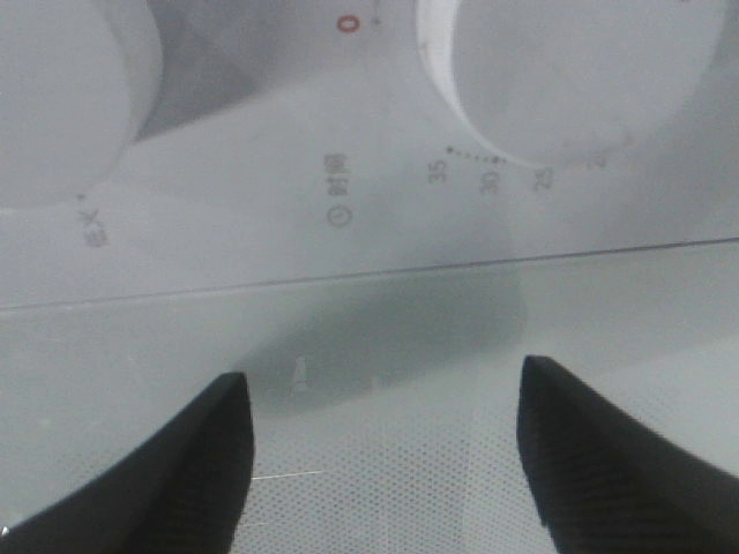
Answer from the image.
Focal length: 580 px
To face the round white plastic timer knob at pixel column 555, row 81 head-on, the arm should shift in its camera frame up.
To line up with the round white plastic timer knob at pixel column 555, row 81, the gripper must shift right.
